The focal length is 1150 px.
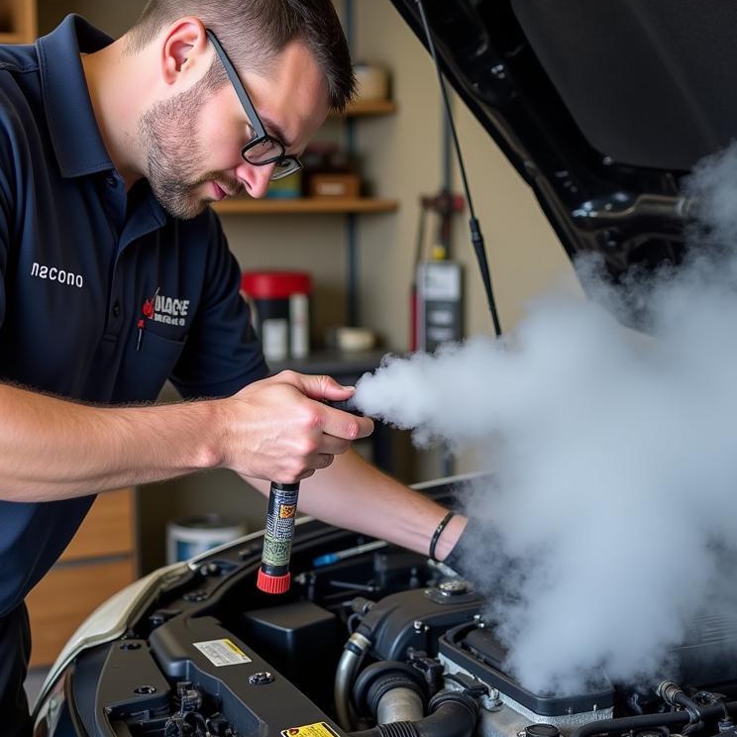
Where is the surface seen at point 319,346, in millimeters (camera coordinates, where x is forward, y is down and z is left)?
(4855, -93, 207)

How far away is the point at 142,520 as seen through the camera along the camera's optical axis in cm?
473

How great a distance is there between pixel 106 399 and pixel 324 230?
10.9 feet

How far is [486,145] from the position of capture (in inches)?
156

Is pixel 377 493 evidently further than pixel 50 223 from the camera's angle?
Yes

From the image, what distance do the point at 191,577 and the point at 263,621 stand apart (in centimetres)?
23

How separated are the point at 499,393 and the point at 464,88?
1.74ft

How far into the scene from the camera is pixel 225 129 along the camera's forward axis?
150 cm

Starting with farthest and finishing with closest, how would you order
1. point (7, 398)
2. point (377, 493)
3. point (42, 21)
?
point (42, 21) → point (377, 493) → point (7, 398)

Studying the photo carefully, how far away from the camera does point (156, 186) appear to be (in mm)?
1621

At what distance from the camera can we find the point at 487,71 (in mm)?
1788

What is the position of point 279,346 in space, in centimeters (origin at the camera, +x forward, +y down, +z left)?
(440, -8, 34)

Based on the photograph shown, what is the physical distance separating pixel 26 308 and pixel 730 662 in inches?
40.1

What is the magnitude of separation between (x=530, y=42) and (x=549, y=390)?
1.74 ft

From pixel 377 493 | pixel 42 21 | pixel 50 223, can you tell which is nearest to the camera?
pixel 50 223

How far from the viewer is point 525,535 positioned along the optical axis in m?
1.68

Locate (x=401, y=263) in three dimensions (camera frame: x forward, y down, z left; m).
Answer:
(4.61, -0.42, -0.13)

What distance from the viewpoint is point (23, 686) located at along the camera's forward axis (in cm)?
172

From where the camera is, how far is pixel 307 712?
1.32m

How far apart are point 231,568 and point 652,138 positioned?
96 cm

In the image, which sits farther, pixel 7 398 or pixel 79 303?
pixel 79 303

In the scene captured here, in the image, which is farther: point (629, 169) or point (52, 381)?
point (629, 169)

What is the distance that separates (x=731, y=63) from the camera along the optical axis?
5.03 feet
